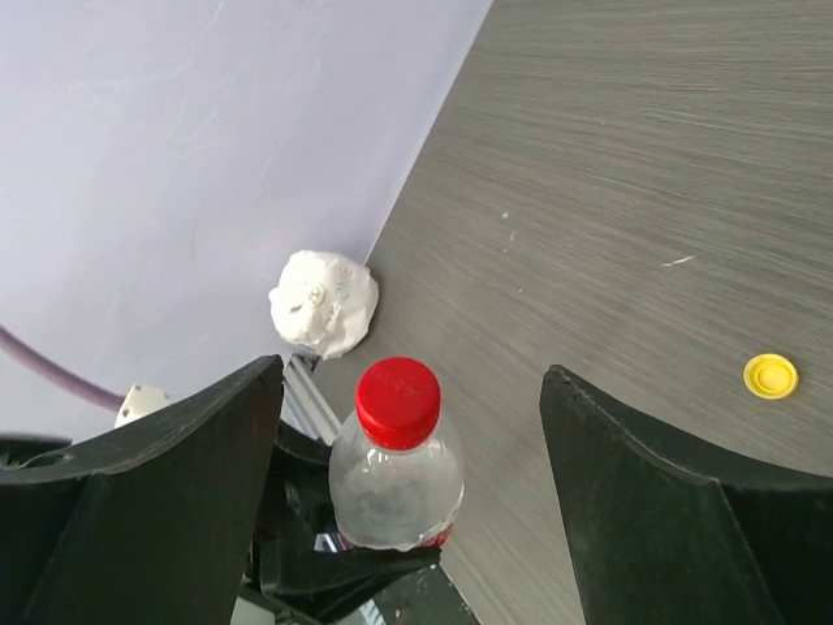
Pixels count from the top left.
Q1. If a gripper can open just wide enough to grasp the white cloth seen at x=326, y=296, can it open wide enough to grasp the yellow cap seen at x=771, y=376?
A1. yes

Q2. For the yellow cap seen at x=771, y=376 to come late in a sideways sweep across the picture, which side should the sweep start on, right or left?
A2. left

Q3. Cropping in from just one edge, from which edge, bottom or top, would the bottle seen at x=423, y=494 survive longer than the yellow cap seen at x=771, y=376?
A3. top

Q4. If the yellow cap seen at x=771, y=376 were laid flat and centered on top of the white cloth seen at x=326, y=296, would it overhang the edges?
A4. no

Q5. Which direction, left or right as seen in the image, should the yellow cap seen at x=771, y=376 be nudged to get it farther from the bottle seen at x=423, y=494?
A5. right

